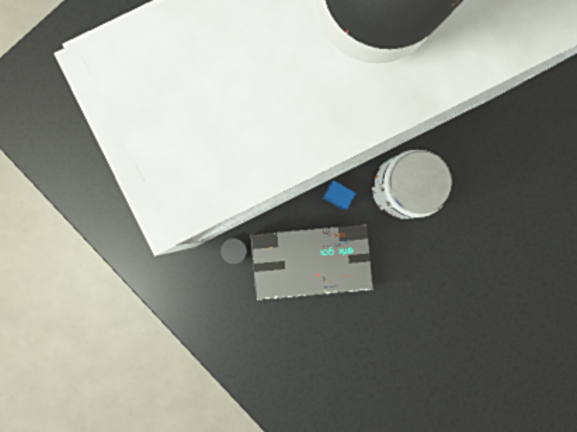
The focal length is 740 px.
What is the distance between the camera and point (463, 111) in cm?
107.2

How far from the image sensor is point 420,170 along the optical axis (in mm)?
971

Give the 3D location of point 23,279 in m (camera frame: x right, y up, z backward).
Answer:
(-0.631, -0.152, -1.732)

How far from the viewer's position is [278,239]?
1001 mm

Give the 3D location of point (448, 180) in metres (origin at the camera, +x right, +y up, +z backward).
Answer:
(0.208, 0.047, -0.974)

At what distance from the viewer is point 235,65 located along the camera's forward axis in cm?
52.9

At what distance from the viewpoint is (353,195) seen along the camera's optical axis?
1041mm

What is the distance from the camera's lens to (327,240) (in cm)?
100.6

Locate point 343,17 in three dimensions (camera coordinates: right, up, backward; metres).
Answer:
(0.035, 0.127, -0.475)

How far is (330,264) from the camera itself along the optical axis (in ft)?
3.299

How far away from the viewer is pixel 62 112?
3.428ft

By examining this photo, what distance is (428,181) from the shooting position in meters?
0.972
